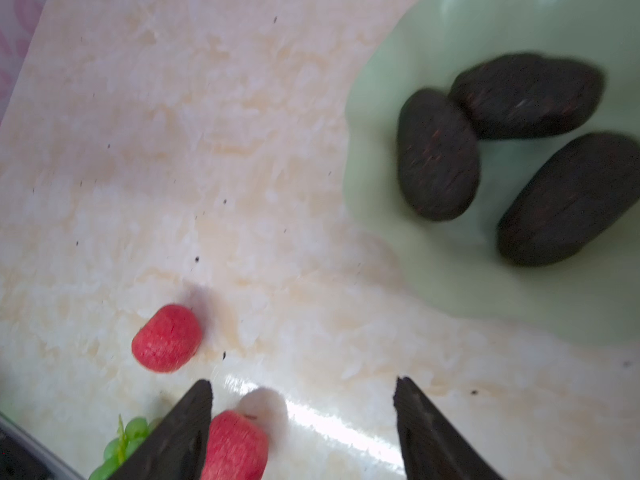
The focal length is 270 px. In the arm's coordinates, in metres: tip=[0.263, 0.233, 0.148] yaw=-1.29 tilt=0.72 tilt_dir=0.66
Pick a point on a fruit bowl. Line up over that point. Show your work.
Fruit bowl: pixel (613, 292)
Spot straight below the gripper: (350, 336)
Gap right in the image ≈ 0.148 m
Gap up in the image ≈ 0.032 m
Image right, in the arm's axes = (cos(yaw), sin(yaw)) = (cos(-1.29), sin(-1.29)) = (0.277, -0.961)
Image up, in the arm's axes = (-sin(yaw), cos(yaw)) = (0.961, 0.277)
Move = gap right × image right + gap up × image up = 0.148 × (0.277, -0.961) + 0.032 × (0.961, 0.277) = (0.072, -0.133) m
Target = tip + move = (0.263, 0.233) + (0.072, -0.133) = (0.335, 0.100) m
Distance to move = √(0.072² + (-0.133)²) = 0.151 m
Lined up before moving (within 0.02 m)? 0.151 ≥ 0.02, so no
